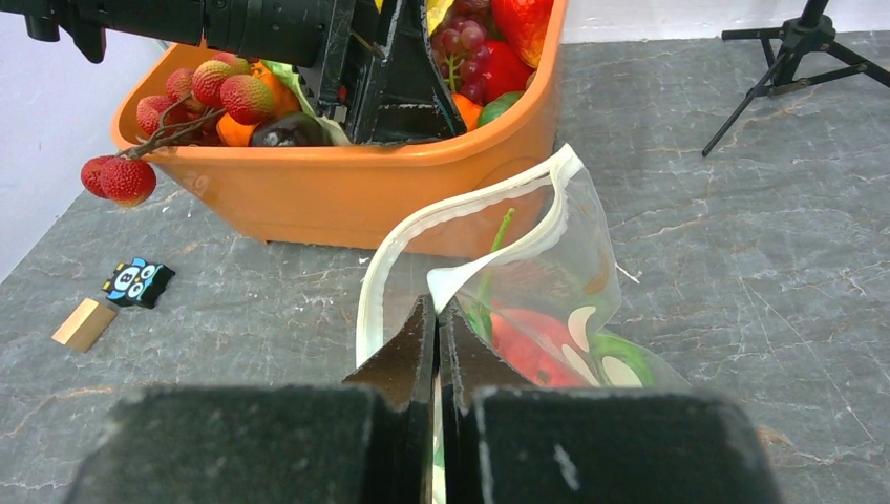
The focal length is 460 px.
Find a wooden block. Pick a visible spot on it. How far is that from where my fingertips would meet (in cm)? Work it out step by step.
Where the fingertips would meet: pixel (437, 304), depth ≈ 15.0 cm
Wooden block: pixel (79, 333), depth ≈ 47.0 cm
Forward = object depth − fingertip depth = 47.0 − 15.0 = 32.0 cm
Right of the fingertips ≈ -37.9 cm
Down from the fingertips ≈ 6.7 cm
Straight-line distance = √(forward² + right² + down²) = √(32.0² + (-37.9)² + 6.7²) = 50.1 cm
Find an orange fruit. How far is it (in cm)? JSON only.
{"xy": [532, 21], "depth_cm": 36.7}
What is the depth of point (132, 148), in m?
0.337
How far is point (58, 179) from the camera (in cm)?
67.6
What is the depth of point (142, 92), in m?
0.412
